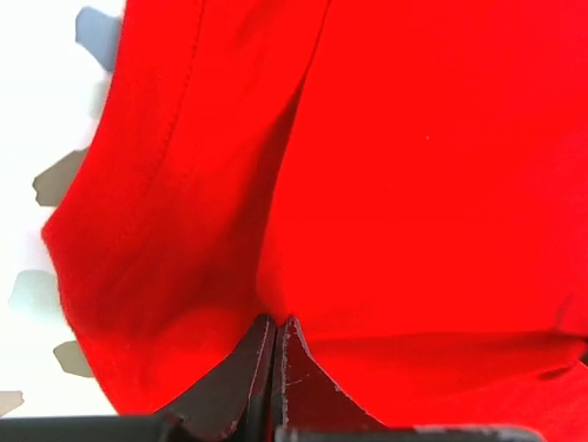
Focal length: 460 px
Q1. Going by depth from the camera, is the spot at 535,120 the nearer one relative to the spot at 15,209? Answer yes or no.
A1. No.

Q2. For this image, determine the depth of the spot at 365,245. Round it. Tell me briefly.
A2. Around 6 inches.

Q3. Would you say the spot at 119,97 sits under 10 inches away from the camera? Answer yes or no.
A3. Yes.

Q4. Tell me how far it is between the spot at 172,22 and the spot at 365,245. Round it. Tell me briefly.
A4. Estimated: 4 inches.

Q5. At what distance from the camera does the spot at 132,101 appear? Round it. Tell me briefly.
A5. Estimated at 5 inches.

